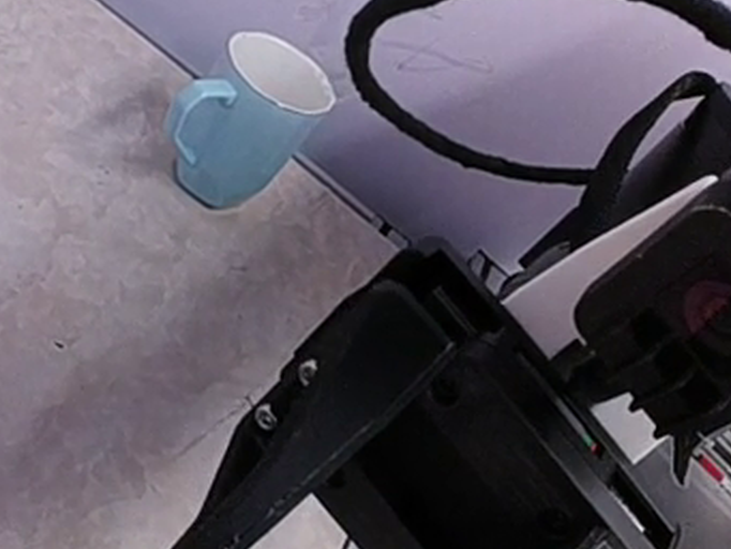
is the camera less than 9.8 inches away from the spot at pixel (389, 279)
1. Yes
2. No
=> 1.
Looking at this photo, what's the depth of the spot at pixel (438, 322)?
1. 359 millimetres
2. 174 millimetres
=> 2.
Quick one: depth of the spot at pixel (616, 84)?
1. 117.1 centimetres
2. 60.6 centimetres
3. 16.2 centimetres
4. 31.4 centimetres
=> 2.
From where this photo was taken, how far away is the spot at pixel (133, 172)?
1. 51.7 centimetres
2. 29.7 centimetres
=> 1.
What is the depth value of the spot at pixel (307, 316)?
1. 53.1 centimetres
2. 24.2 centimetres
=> 1.
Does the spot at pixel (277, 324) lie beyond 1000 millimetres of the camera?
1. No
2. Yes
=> 1.
